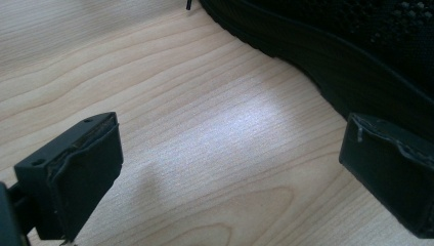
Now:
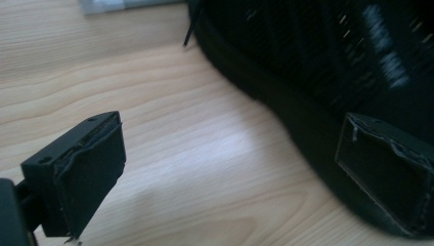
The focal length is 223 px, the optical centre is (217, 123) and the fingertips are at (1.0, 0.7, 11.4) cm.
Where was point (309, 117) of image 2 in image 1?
[343, 64]
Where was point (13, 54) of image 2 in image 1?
[9, 44]
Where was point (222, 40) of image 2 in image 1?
out of view
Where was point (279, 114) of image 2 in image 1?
[304, 69]
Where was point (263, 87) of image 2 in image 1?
[283, 40]
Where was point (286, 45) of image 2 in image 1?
out of view
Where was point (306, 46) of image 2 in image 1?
out of view
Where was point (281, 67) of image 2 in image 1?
[303, 9]
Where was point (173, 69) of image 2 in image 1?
[179, 36]
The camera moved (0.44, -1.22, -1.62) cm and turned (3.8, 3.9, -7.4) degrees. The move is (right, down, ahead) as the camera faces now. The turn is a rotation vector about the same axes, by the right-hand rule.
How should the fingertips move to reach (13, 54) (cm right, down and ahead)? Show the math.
Same point in image 1: (9, 44)
Lens distortion: small
Corrected for the turn = (9, 44) rotated by (-3.8, -3.9, 7.4) degrees = (-3, 28)
Parallax in y = 28 - 54 = -26 px
Pixels from centre = 28 - 123 = -95 px
Depth = (focal length * move down - pixels from centre * move ahead) / parallax = (223 * (-1.22) - (-95) * (-1.62)) / (-26) = (-272.06 - 153.9) / (-26) = -425.96 / (-26) = 16.4 cm
Right of the camera = (x - centre x) * depth / focal length = (13 - 217) * 16.4 / 223 = -15.0 cm
Down from the camera = (y - centre y) * depth / focal length = (54 - 123) * 16.4 / 223 = -5.1 cm
From the fingertips = (right, down, depth) - fingertips = (-15.0, -5.1, 16.4) - (1.0, 0.7, 11.4) = (-16.0, -5.8, 5.0) cm
Between the fingers? no
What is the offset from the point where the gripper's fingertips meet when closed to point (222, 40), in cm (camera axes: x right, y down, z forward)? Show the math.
Same point in image 1: out of view, so can't triangulate
Depth by eye ≈ 16.6 cm
Right of the camera = (x - centre x) * depth / focal length = (222 - 217) * 16.6 / 223 = 0.4 cm
Down from the camera = (y - centre y) * depth / focal length = (40 - 123) * 16.6 / 223 = -6.2 cm
From the fingertips = (right, down, depth) - fingertips = (0.4, -6.2, 16.6) - (1.0, 0.7, 11.4) = (-0.6, -6.9, 5.2) cm
Between the fingers? no
